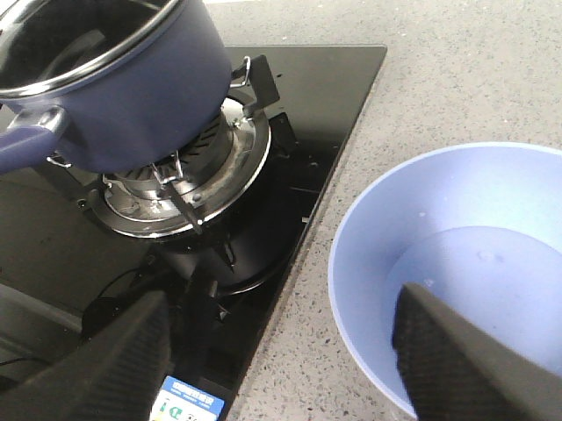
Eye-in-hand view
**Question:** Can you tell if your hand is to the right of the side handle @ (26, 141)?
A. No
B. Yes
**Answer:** B

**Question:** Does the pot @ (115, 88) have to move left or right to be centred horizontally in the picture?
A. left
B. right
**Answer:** B

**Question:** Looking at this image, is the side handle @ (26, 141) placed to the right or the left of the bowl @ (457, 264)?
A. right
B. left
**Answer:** B

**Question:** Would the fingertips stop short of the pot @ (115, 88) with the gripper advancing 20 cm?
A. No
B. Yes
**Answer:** A

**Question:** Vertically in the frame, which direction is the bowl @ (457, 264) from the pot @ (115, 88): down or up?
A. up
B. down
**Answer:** B

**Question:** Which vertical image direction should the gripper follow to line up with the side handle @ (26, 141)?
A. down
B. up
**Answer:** B

